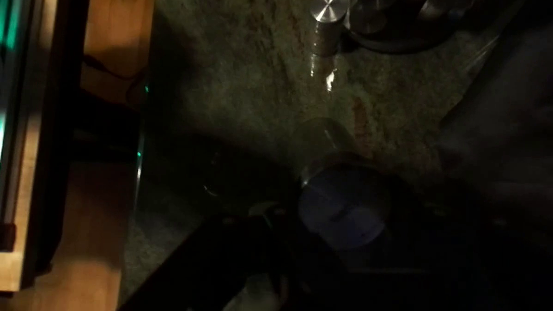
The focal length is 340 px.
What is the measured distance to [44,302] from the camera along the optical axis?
52.10 inches

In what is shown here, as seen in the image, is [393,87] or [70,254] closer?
[393,87]

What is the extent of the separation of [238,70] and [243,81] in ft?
0.06

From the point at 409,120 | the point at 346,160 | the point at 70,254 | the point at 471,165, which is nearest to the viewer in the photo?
the point at 346,160

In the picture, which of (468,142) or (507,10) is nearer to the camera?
(468,142)

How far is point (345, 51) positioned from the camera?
472mm

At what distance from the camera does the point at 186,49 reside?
49.0 cm

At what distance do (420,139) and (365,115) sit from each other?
0.08 m

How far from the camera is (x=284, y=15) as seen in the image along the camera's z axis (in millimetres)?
486

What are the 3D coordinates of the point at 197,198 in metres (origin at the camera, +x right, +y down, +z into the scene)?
(-0.107, 0.059, 0.461)

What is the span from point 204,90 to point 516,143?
0.40 metres

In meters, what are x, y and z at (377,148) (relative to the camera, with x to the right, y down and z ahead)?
(0.134, -0.010, 0.451)

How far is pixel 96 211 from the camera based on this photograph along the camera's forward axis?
135.7 cm

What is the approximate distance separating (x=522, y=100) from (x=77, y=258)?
4.933 feet

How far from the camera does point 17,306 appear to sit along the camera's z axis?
52.25 inches

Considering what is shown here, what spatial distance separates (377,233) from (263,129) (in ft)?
1.10

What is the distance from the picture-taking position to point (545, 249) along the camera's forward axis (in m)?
0.10

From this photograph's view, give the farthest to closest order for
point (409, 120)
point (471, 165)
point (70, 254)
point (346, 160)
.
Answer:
point (70, 254) → point (409, 120) → point (471, 165) → point (346, 160)

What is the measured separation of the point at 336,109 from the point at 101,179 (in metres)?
1.22

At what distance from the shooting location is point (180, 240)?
0.46 meters

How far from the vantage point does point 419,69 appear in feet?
1.51

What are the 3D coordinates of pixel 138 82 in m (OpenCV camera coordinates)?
(-0.585, -0.311, 1.439)

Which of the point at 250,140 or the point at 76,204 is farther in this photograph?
the point at 76,204
